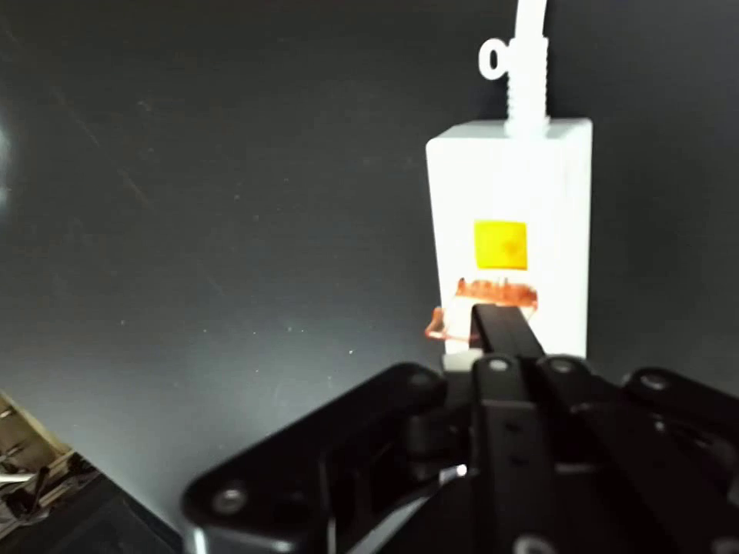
Prompt: Where along the depth axis is pixel <586, 332>, counting from the camera?
Response: 22.9 cm

Prompt: depth from camera for pixel <382, 410>
Response: 10.8 cm

Prompt: Which has more distance from the camera: pixel <667, 145> or pixel <51, 428>?
Response: Pixel <51, 428>

Prompt: Which is the far one, pixel <333, 151> or pixel <40, 362>?
Response: Pixel <40, 362>

Prompt: Give me the depth of pixel <365, 52>.
Response: 24.3 cm

